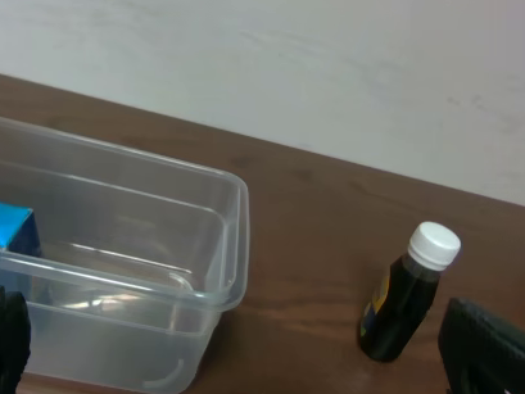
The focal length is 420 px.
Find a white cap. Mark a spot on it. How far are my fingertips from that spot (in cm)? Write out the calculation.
Where the fingertips would meet: pixel (232, 329), depth ~ 9.5 cm
White cap: pixel (435, 241), depth ~ 27.8 cm
Forward = object depth - fingertip depth = 27.8 - 9.5 = 18.3 cm
Right of the fingertips ~ 13.6 cm
Down from the fingertips ~ 0.9 cm
Distance = sqrt(forward**2 + right**2 + down**2) = sqrt(18.3**2 + 13.6**2 + 0.9**2) = 22.8 cm
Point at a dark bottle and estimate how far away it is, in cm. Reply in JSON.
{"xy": [395, 311], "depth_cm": 29.8}
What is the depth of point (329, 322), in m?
0.343
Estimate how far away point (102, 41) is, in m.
0.560
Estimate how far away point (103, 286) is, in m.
0.195
